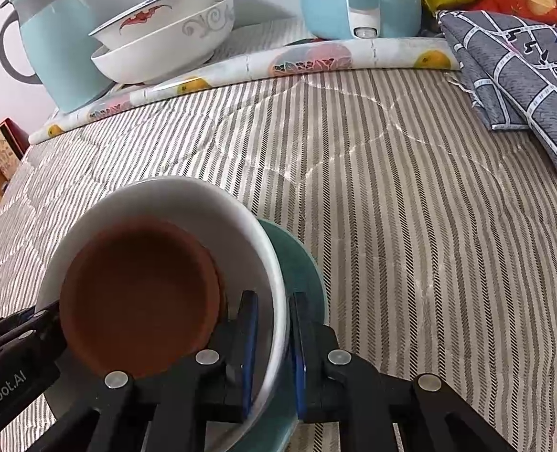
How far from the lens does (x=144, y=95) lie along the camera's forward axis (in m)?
0.285

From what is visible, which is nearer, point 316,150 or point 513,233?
point 513,233

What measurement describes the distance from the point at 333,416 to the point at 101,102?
39.6 centimetres

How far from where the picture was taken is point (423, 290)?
0.480 ft

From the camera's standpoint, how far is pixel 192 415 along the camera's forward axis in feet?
0.181

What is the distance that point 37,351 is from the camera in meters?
0.065

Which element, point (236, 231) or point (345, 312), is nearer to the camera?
point (236, 231)

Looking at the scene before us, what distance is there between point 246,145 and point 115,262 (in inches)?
5.76

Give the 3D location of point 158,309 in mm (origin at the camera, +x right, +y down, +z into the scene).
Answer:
(-50, 35, 112)

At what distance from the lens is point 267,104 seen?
249 mm

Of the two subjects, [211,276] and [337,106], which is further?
[337,106]

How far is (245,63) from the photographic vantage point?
25.6 centimetres

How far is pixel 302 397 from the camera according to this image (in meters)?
0.067

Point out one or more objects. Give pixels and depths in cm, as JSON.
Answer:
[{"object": "brown bowl", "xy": [139, 291], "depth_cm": 11.5}, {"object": "teal plate", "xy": [302, 268], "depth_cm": 12.3}]

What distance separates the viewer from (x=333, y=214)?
0.182 metres

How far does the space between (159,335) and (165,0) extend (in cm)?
30.1

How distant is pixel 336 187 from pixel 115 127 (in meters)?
0.273

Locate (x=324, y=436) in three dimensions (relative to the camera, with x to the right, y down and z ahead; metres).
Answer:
(0.023, 0.105, 0.119)
